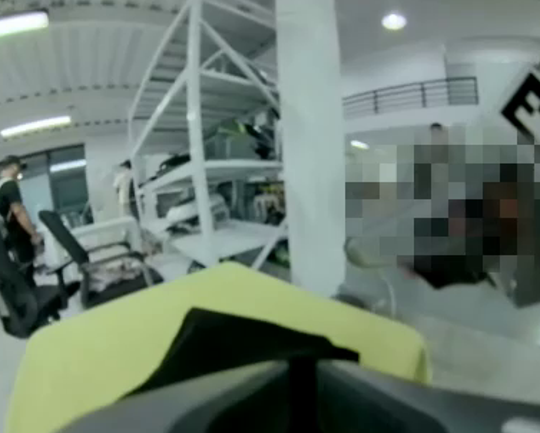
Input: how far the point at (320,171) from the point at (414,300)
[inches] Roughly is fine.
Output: 35 in
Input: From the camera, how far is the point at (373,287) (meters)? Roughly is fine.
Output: 1.15 m
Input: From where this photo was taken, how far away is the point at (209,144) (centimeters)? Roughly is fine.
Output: 118 cm
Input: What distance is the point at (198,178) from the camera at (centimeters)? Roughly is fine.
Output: 90 cm
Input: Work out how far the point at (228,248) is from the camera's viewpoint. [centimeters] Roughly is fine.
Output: 109 cm
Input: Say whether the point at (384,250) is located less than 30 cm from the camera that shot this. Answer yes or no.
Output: Yes
